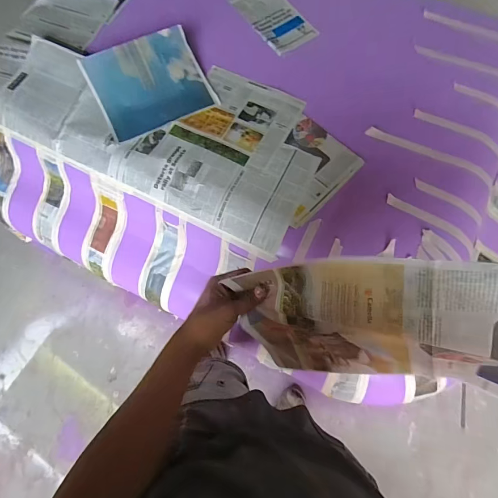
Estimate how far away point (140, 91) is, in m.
0.940
